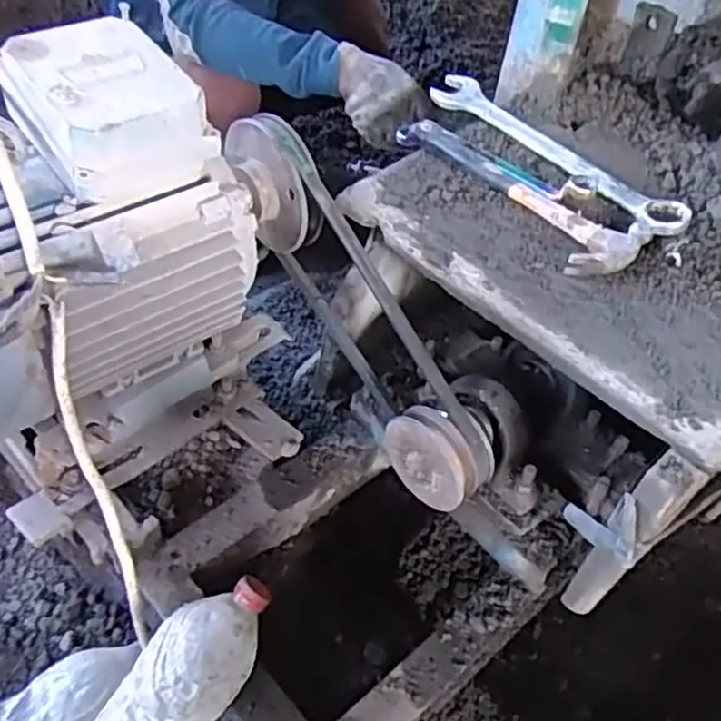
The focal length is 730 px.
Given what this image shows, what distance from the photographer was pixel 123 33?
22.41 inches

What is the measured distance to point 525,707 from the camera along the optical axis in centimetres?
81.2

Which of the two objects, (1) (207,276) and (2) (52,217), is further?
(1) (207,276)

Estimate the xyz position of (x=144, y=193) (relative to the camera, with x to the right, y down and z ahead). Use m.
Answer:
(-0.169, -0.130, 0.570)

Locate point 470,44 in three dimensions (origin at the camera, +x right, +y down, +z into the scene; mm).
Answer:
(256, -731, 1691)

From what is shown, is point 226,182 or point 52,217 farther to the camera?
point 226,182

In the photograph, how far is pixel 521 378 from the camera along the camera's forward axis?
0.776m

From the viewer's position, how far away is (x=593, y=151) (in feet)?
2.607

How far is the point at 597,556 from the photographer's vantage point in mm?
650

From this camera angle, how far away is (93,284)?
1.746 feet

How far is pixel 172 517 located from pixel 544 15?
0.664 m

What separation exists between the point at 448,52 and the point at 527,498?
129.9cm

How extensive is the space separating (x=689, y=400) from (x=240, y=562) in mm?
471

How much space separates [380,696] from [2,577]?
47.5cm

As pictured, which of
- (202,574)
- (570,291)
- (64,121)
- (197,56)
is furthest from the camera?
(197,56)

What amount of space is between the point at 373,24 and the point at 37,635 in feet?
3.779

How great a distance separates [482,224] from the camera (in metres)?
0.724

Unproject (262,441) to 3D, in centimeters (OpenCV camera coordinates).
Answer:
(-10.4, 8.7, 77.9)

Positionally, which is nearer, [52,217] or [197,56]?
[52,217]

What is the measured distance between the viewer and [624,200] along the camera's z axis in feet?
2.343

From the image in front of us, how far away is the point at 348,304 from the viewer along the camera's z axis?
2.651 ft

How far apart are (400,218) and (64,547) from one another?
531mm

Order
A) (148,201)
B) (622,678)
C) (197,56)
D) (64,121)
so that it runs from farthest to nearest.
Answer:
(197,56), (622,678), (148,201), (64,121)
